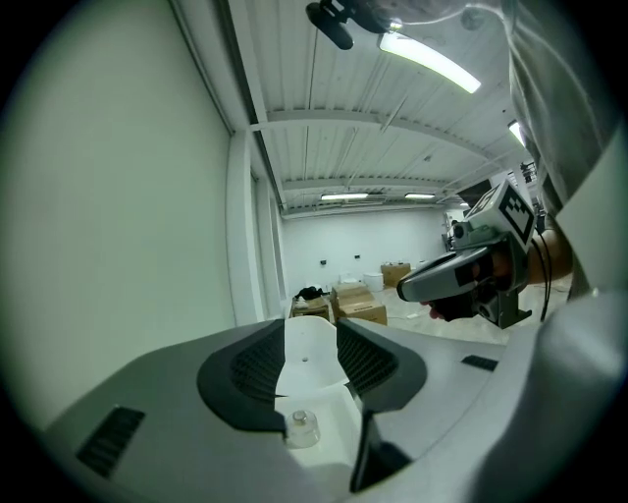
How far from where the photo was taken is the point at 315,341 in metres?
1.539

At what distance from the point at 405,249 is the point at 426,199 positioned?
7.066 feet

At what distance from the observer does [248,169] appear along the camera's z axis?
1297 millimetres

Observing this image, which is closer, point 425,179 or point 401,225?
point 425,179

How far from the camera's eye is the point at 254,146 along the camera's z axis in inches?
58.92

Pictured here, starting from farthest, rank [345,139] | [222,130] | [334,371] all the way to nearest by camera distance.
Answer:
[345,139]
[334,371]
[222,130]

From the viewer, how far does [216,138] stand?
0.880 m

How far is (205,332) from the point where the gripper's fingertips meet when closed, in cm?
88.3

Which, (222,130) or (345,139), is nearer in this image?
(222,130)

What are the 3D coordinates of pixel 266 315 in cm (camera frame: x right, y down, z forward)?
(-68.8, 96.0, 198.5)

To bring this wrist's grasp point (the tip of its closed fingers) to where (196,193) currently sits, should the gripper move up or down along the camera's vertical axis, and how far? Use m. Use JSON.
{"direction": "up", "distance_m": 0.382}

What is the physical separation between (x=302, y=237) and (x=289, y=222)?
2.042ft

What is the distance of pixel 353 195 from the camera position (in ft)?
11.315

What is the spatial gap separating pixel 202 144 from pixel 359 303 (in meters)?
2.410

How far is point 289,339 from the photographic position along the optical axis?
154.3 cm

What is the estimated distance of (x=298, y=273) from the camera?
457.1 centimetres

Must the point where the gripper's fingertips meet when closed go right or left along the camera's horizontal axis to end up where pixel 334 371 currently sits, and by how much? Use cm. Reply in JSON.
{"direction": "right", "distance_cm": 18.2}

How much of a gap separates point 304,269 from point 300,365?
3.309 metres

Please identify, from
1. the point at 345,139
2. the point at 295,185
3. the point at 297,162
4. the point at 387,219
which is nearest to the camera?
the point at 345,139

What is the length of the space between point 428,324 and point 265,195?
320.5cm

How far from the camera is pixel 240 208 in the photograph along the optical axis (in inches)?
44.75

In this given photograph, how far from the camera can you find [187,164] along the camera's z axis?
1.924ft

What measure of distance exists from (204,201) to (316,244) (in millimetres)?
3959

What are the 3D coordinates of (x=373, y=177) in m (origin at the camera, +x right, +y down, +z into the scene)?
(1.448, -1.766, 3.250)

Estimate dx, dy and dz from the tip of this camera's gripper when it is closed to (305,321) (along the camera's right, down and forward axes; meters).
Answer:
(-0.106, 0.805, 1.545)

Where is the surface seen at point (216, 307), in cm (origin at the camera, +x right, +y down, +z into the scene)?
(-61.9, 36.5, 80.7)

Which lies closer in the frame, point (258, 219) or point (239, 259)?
point (239, 259)
